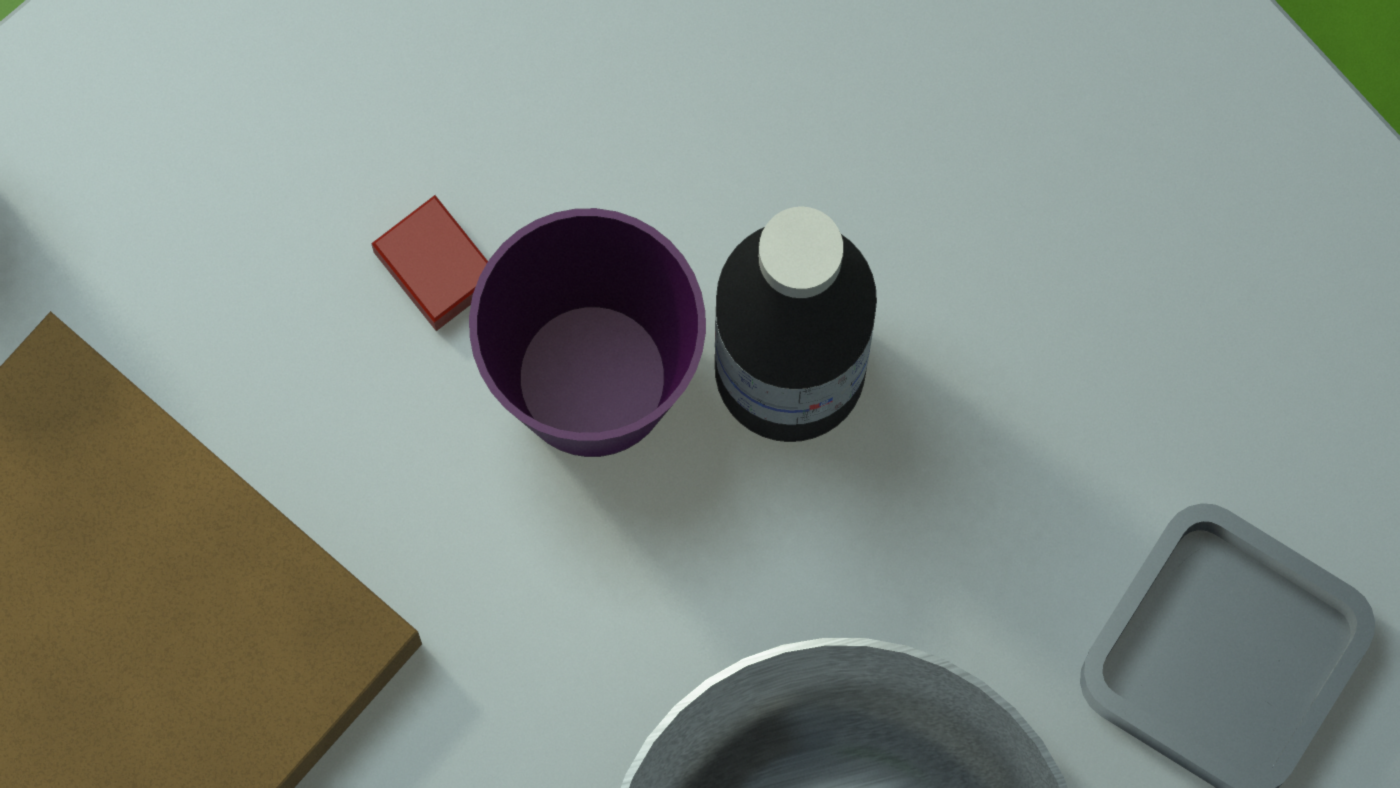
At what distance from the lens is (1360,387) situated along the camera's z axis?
91.12 inches

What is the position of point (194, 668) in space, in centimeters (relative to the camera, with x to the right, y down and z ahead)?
(-19.5, 10.6, 225.6)

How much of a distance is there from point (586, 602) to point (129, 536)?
0.181 metres

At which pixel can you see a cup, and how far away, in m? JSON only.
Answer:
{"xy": [587, 328], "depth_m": 2.314}

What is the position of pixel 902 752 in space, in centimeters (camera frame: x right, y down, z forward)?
(7.9, 14.0, 228.0)

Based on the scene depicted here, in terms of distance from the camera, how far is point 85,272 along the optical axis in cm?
232.2

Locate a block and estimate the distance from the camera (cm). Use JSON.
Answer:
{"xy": [432, 261], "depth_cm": 230.2}

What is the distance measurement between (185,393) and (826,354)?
292 mm

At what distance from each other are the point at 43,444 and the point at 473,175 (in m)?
0.205

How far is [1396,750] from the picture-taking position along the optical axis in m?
2.288

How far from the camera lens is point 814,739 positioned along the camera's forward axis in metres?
2.280

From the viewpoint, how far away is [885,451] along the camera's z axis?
230.9 cm

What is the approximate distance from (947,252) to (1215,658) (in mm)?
193

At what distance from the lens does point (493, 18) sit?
2.341 meters

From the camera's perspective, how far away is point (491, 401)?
2313 mm

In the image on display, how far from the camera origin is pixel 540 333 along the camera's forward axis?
231.4 cm
